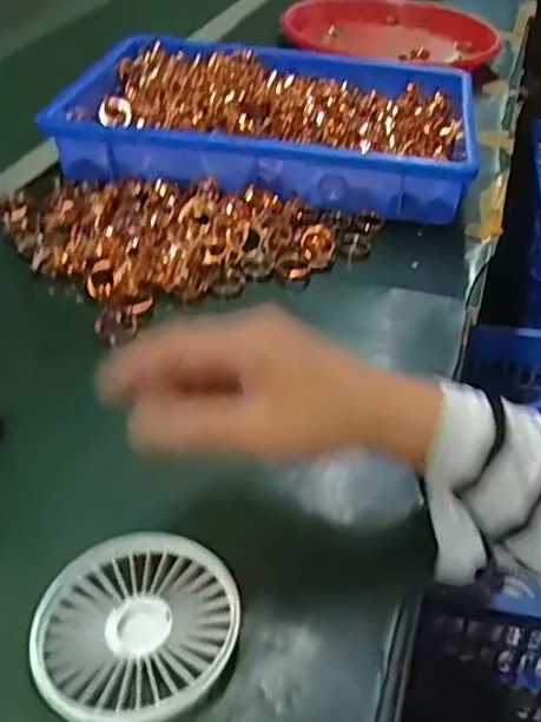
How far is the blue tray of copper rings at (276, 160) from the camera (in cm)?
69.1
